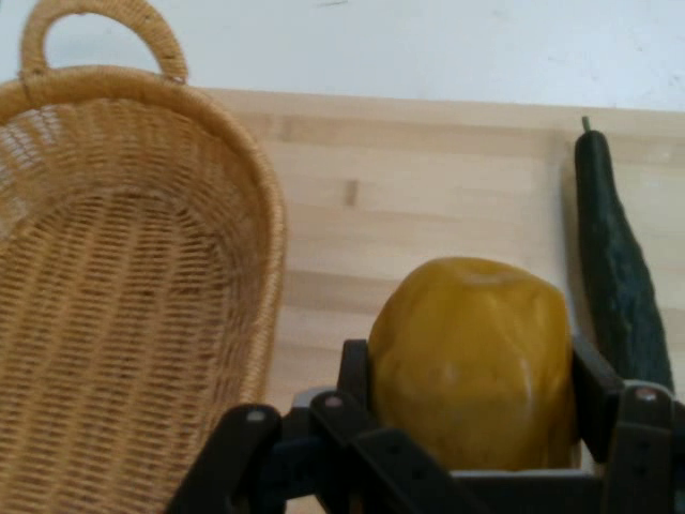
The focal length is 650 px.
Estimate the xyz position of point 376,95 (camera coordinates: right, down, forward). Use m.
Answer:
(0.024, -0.117, 0.472)

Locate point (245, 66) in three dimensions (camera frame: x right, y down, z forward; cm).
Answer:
(-7.5, -14.6, 50.0)

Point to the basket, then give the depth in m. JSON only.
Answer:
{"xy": [117, 311], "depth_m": 0.399}

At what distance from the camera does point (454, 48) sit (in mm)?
485

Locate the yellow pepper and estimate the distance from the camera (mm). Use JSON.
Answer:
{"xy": [471, 358], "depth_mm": 148}

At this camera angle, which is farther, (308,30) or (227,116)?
(308,30)

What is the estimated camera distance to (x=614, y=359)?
0.33 m

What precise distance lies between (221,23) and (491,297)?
440mm

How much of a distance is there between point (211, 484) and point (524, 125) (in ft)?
1.26

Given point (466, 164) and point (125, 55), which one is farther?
point (125, 55)

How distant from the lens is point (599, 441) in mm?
148

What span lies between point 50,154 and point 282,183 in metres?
0.15

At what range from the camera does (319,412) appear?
0.426ft

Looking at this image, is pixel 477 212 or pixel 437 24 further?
pixel 437 24

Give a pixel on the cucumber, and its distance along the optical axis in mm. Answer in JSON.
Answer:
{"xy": [620, 280], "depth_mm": 341}

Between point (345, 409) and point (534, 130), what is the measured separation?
352mm

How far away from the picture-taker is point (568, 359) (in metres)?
0.16

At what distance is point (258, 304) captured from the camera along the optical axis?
12.51 inches

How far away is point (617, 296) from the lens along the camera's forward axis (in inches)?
13.30

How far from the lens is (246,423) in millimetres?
127
